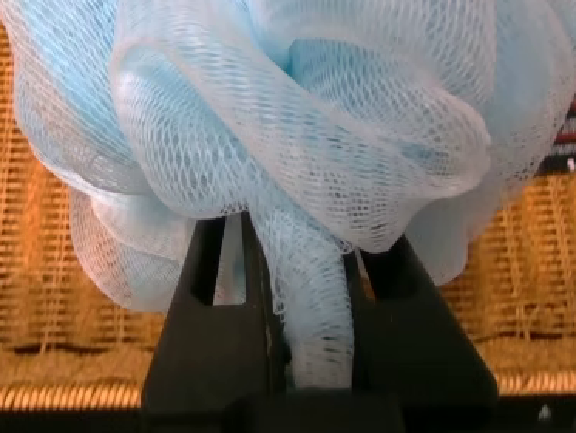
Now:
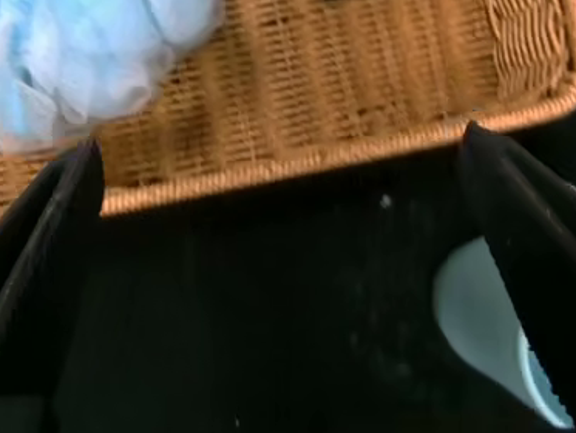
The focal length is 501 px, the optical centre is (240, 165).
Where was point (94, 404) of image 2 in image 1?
out of view
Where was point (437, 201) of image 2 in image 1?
out of view
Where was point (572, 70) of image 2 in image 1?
out of view
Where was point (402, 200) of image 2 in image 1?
[563, 415]
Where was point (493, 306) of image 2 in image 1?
out of view
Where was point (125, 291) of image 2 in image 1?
out of view
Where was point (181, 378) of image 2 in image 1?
out of view
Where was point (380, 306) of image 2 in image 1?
out of view
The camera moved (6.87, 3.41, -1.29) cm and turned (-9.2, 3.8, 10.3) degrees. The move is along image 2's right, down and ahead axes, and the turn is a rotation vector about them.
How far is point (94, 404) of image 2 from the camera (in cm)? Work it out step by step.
Match in image 1: out of view, so can't triangulate
Depth ≈ 26.8 cm
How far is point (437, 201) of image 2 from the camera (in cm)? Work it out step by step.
Match in image 1: out of view, so can't triangulate
Depth ≈ 28.9 cm
